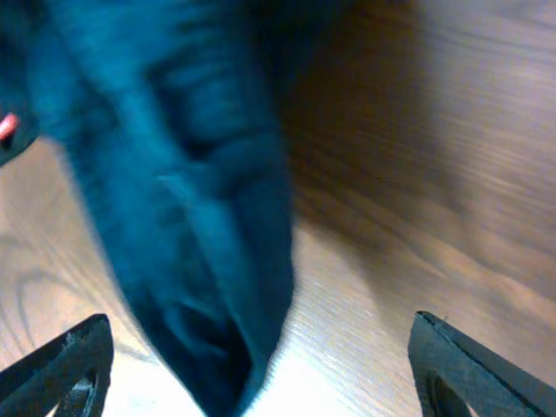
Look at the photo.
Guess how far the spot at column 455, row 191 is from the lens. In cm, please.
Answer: about 29.9 centimetres
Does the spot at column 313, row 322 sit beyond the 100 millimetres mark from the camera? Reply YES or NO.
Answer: YES
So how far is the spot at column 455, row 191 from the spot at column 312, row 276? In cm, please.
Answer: about 13.1 centimetres
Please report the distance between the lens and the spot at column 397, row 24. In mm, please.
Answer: about 373 millimetres
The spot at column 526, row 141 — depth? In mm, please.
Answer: about 296 millimetres
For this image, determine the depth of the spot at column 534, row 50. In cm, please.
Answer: about 32.0 centimetres
